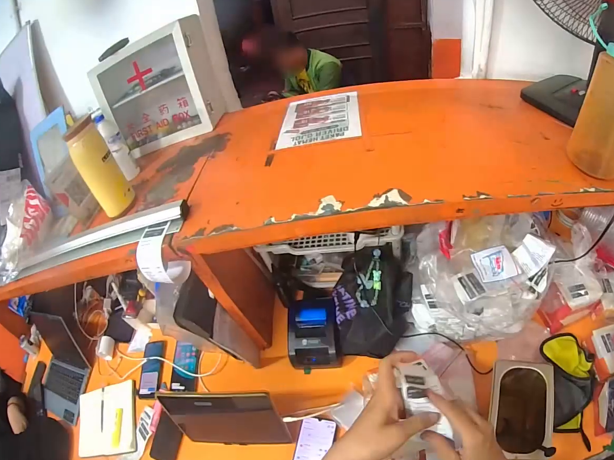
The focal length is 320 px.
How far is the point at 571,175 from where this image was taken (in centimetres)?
36.1

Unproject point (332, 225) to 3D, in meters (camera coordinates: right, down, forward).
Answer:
(0.032, -0.006, 0.406)

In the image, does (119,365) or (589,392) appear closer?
(589,392)

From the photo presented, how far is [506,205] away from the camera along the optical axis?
1.194ft

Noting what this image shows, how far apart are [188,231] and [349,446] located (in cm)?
35.5

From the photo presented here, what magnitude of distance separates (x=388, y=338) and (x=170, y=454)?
0.581 metres

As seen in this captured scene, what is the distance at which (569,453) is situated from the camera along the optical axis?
0.332 m

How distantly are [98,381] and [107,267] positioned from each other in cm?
59.4

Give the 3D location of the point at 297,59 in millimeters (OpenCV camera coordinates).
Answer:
(-136, -1235, 2118)

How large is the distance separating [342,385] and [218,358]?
1.046 feet

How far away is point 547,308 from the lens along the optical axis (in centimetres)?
54.3

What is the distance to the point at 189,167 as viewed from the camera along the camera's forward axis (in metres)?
0.601

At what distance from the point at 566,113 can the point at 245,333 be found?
804 millimetres

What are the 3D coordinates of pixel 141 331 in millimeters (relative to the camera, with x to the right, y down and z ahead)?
(-550, 292, 901)

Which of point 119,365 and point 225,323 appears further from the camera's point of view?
point 119,365

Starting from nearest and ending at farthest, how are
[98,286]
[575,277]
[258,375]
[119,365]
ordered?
[575,277] → [258,375] → [119,365] → [98,286]

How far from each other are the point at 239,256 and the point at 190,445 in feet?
1.517

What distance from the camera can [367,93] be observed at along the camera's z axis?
654 mm

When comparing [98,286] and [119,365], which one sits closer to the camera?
[119,365]

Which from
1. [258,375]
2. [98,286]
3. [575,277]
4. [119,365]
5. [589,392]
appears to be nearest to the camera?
[589,392]

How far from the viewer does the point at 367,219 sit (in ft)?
1.300

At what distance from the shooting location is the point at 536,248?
439 millimetres

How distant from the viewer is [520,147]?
42.3 cm
